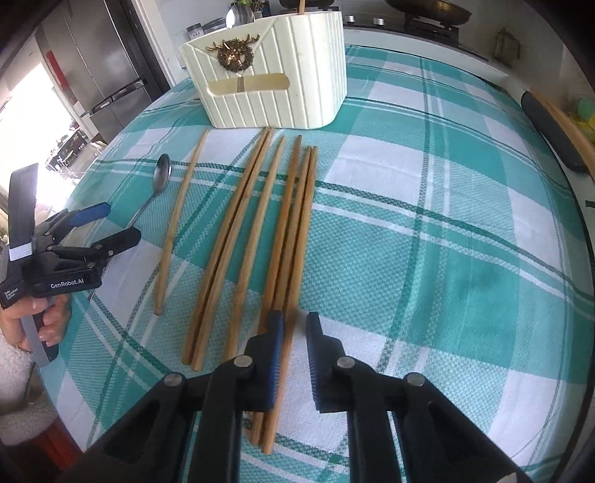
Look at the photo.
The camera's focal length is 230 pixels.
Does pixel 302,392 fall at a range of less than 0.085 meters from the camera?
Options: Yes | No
No
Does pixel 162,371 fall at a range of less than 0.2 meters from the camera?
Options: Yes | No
Yes
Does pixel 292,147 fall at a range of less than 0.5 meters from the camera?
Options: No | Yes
Yes
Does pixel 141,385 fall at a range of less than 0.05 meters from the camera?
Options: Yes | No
No
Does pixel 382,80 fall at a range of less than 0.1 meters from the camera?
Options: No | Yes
No
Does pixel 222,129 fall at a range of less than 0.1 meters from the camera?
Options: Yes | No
No
